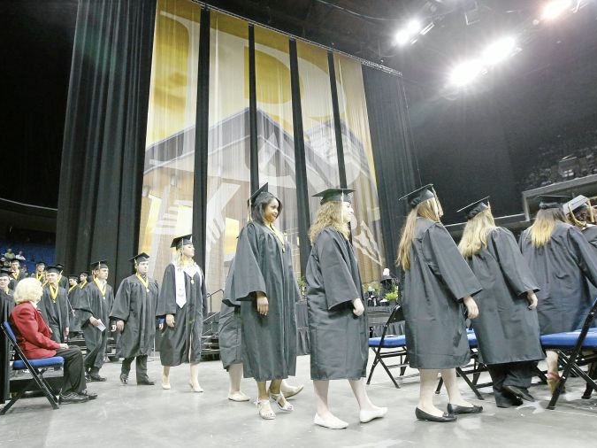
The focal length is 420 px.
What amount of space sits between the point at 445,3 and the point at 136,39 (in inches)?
300

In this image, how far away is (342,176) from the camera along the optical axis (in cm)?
1281

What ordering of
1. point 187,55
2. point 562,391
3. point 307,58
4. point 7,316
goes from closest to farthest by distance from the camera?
1. point 562,391
2. point 7,316
3. point 187,55
4. point 307,58

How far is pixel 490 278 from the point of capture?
2.97 metres

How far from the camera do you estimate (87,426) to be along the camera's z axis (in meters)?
2.94

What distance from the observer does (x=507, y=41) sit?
36.6 ft

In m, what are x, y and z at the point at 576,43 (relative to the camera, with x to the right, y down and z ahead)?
(8.29, -5.37, 12.58)

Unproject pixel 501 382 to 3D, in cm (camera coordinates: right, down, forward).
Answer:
(139, 108, 288)

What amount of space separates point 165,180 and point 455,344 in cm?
853

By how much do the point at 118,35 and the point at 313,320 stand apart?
32.2ft

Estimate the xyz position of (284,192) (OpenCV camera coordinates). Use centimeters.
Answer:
(-40, -87, 1164)

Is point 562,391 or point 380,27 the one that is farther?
point 380,27

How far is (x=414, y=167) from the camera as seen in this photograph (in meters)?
14.9

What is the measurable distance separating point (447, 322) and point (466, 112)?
14.0 meters

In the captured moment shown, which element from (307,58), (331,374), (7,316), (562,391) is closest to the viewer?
(331,374)

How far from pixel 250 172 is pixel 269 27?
4583 mm

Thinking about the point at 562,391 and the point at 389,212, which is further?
the point at 389,212

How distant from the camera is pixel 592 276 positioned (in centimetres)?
311

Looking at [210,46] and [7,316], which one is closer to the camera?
[7,316]

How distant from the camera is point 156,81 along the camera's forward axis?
10.2 m

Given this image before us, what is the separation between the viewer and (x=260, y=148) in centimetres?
1145

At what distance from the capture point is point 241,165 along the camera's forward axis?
36.3ft

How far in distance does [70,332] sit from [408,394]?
6035 mm
